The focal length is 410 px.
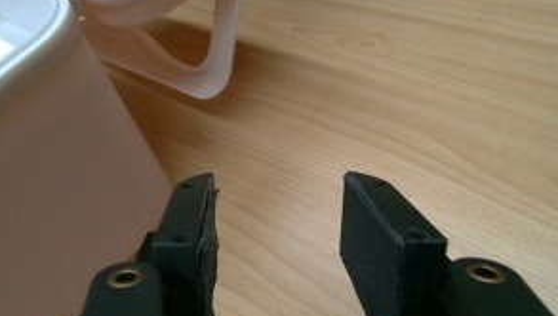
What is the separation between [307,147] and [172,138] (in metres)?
0.095

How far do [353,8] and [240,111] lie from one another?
5.06 inches

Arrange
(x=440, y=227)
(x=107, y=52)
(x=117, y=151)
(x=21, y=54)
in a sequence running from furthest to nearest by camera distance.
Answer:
1. (x=107, y=52)
2. (x=440, y=227)
3. (x=117, y=151)
4. (x=21, y=54)

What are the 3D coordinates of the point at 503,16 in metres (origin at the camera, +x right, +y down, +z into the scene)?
(0.153, -0.097, 0.300)

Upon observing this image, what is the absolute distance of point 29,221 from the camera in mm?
161

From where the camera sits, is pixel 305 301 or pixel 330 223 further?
pixel 330 223

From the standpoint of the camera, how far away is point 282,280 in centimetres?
21.0

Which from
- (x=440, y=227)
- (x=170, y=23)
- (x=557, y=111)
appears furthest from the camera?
(x=170, y=23)

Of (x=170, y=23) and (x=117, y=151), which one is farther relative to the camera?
(x=170, y=23)

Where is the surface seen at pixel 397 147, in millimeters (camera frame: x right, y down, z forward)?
(68, -6, 249)

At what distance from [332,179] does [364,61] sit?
3.95 inches

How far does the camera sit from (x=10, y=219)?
153mm

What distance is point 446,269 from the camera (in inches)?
2.87

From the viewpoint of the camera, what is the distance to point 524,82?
0.262m

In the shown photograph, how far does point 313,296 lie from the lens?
20.3 cm

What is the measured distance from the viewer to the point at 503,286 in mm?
67

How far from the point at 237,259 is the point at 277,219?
32 mm

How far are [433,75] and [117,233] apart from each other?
217 mm

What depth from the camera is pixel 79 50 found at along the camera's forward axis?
0.154 m

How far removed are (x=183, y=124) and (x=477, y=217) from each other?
0.190m

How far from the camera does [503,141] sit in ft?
0.785

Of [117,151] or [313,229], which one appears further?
[313,229]

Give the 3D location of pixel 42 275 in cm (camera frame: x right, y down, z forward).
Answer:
(-10.8, 5.3, 17.7)
